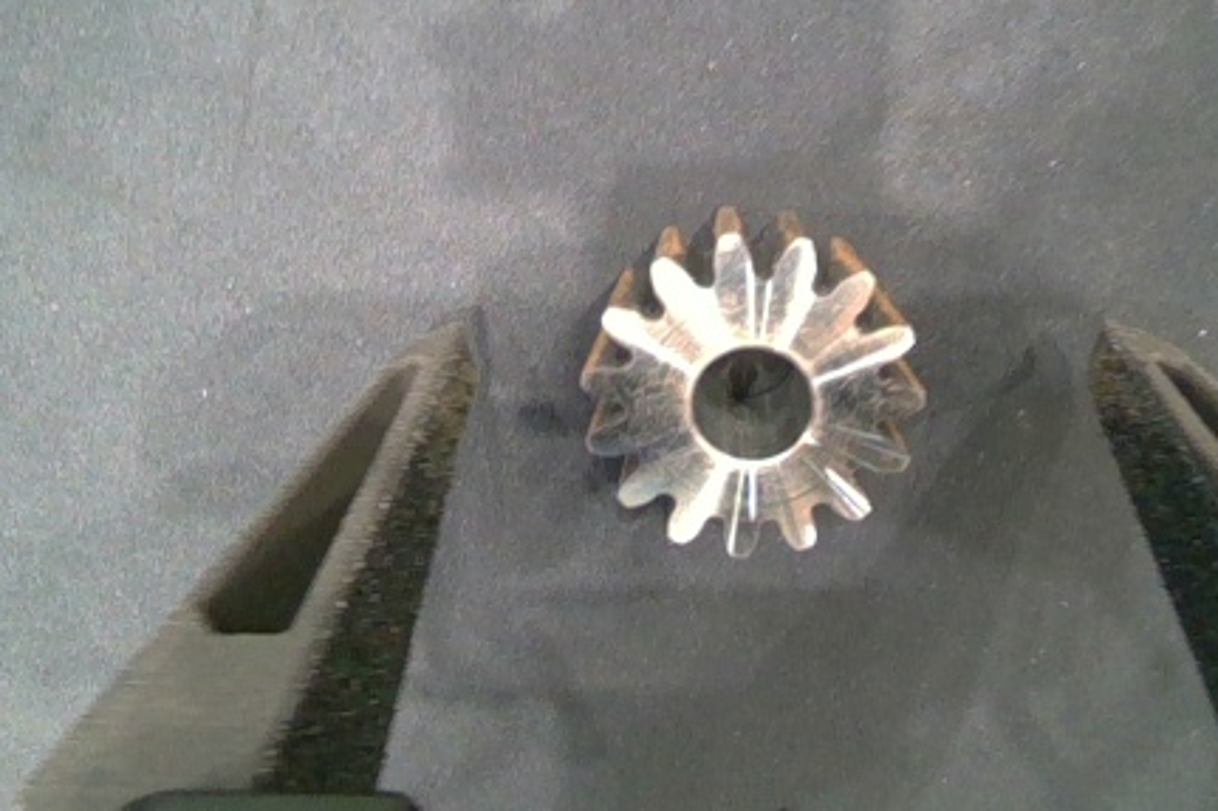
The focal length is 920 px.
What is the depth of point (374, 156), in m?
0.127
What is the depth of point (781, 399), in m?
0.118
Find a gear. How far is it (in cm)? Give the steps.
Location: (750, 380)
Opposite edges: (661, 495), (857, 257)
Apparent size = √((857 − 661)² + (495 − 257)²) = 308 px
Physical size ≈ 3.8 cm
Depth = focal length × physical size / apparent size = 920 × 3.8 / 308 = 11.4 cm
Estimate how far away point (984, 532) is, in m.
0.145
